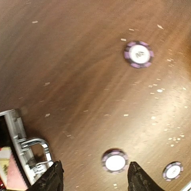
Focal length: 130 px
### What's the distance to the open silver aluminium case @ 14,123 from the camera position (centimeters)?
17.7 cm

### The open silver aluminium case @ 14,123: left or right of the hand?
Left

